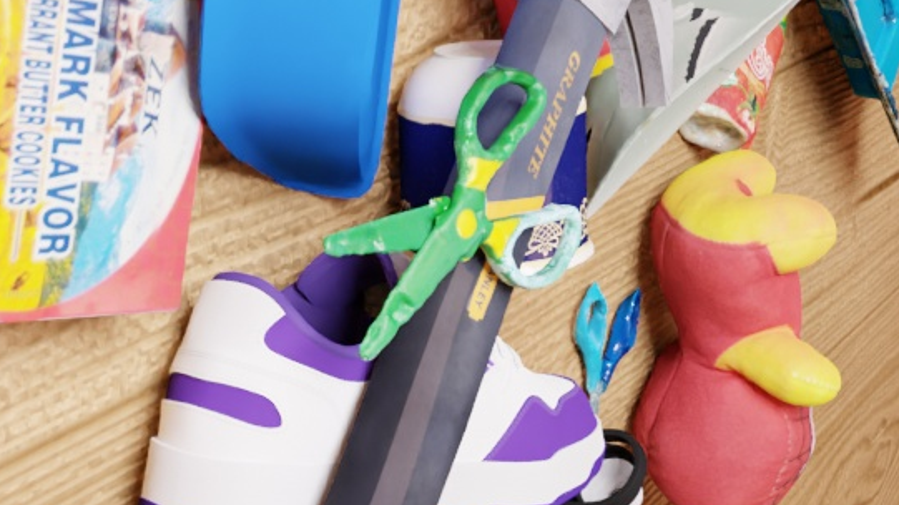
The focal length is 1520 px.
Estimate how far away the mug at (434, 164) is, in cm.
67.0
